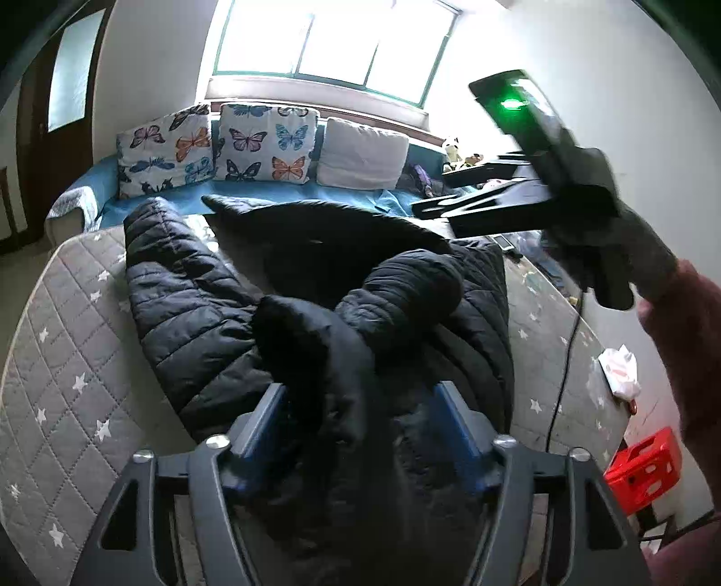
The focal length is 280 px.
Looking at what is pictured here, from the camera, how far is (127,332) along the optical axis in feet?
1.003

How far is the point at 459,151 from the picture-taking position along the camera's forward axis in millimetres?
2261

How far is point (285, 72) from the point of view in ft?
7.069

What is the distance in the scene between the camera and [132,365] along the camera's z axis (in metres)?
0.273

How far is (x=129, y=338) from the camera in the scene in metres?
0.301

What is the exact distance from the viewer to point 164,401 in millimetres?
258

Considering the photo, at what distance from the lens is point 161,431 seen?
0.755 feet

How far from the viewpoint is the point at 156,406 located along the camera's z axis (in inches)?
9.84

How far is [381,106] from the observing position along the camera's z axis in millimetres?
2552
